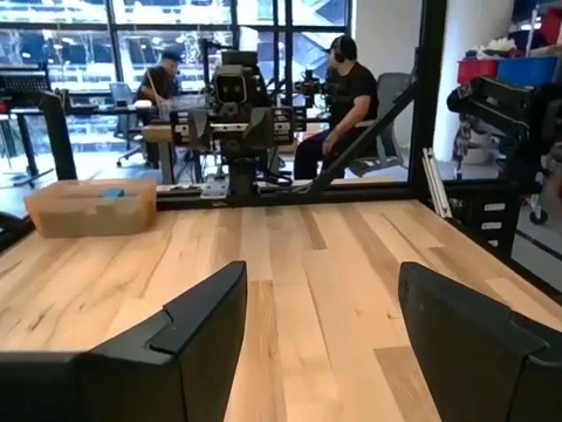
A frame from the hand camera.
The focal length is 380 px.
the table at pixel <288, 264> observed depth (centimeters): 53
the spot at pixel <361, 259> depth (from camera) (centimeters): 54
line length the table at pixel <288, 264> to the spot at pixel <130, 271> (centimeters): 22
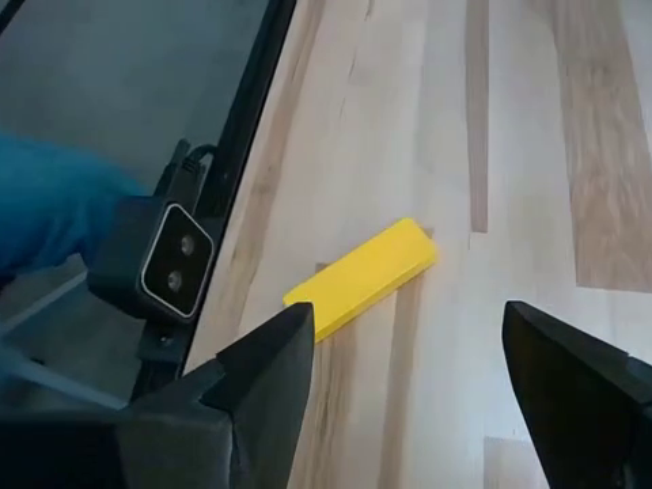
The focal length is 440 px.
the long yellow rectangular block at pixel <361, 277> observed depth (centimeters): 21
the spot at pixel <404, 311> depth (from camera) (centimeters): 21
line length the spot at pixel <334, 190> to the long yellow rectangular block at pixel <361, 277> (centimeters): 6
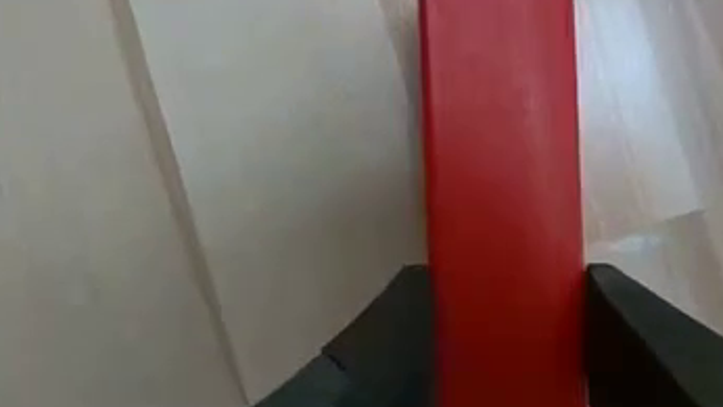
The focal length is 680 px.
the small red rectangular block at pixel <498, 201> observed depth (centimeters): 10
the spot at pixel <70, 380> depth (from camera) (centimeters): 13
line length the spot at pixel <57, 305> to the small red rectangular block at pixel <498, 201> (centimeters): 8
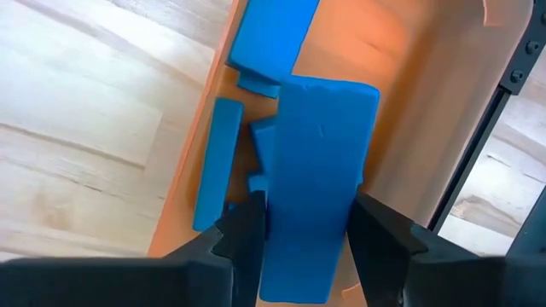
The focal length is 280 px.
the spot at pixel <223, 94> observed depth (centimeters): 16
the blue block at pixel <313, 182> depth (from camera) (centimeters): 9
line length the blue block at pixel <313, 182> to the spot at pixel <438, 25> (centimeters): 16
